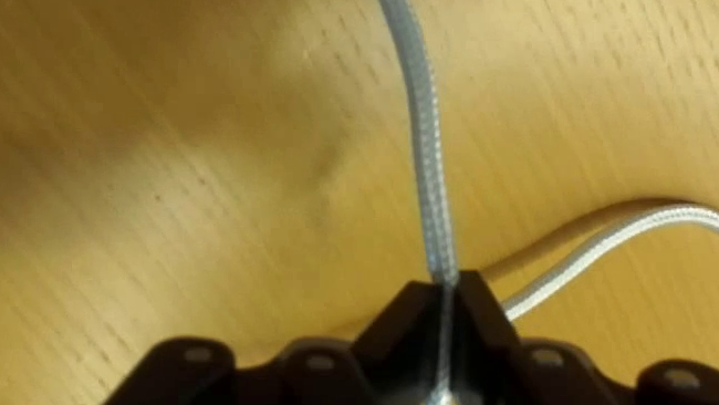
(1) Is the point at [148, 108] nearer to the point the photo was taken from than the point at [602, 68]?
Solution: Yes
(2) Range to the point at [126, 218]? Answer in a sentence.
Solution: The depth is 0.211 metres.
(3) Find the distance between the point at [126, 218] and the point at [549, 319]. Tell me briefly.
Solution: approx 0.138 metres
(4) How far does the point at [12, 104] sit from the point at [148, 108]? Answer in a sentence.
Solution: I get 0.033 metres.
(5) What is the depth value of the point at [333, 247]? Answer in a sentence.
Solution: I'd say 0.233 metres.
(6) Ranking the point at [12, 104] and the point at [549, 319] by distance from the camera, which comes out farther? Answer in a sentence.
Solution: The point at [549, 319] is deeper.
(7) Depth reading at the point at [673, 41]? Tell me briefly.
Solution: 0.247 metres, roughly.
